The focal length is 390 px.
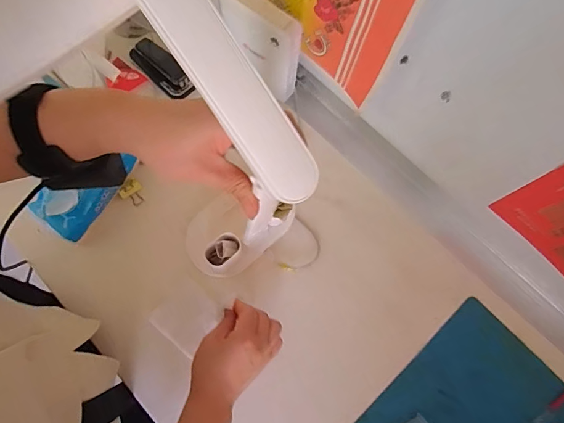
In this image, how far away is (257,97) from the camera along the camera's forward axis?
26.6 cm

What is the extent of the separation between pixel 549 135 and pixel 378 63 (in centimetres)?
20.0

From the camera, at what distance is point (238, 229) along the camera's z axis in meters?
0.547

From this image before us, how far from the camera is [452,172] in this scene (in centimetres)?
52.7

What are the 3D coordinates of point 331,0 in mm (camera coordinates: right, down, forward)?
(58, -249, 464)

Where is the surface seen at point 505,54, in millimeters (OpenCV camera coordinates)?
(217, -153, 388)

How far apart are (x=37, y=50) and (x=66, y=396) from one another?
27.7 cm

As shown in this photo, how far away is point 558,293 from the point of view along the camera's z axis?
0.553 metres

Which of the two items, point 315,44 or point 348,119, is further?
point 348,119

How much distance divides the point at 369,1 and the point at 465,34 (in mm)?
107

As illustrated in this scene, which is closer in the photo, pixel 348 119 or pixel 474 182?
pixel 474 182

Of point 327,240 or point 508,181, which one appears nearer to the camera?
point 508,181

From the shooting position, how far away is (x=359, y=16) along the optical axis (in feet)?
1.474

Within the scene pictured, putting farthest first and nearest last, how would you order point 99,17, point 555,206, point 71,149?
point 555,206 > point 71,149 > point 99,17

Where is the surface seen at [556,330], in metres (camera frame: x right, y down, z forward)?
(0.381, 0.165, 0.555)

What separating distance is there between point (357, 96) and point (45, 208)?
447 mm

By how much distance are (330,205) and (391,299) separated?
157 mm

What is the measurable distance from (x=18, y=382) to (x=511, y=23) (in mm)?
501

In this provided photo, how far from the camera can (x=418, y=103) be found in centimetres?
48.9

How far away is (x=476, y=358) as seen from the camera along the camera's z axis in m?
0.549

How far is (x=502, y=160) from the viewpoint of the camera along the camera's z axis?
17.91 inches

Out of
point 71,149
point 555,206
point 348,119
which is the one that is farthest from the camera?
point 348,119

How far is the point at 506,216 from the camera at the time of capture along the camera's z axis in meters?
0.511
